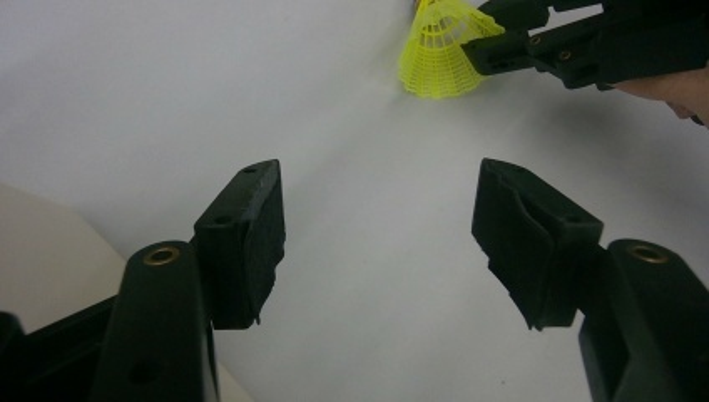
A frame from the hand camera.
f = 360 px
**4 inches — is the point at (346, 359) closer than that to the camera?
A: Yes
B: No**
B

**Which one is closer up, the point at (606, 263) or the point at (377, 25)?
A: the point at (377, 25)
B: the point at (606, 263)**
B

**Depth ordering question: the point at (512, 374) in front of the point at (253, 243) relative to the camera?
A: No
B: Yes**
A

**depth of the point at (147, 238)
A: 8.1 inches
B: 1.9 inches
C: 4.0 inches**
A

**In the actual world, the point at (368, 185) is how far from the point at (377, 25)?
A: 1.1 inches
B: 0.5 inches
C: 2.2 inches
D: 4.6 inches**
D

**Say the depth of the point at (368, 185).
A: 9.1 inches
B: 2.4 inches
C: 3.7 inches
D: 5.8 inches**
A

